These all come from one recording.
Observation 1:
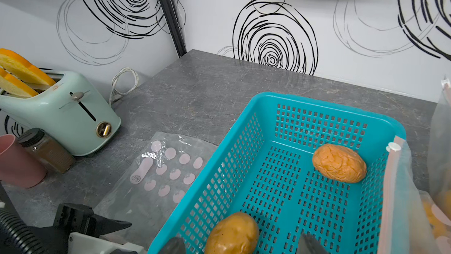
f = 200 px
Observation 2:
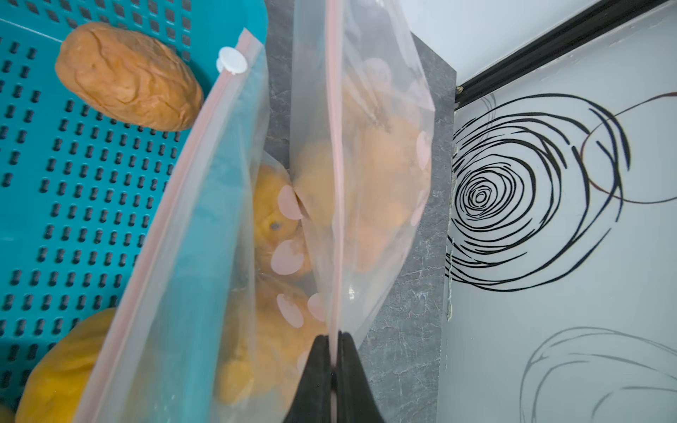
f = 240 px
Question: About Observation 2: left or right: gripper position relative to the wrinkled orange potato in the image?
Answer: right

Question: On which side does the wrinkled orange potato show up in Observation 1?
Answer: right

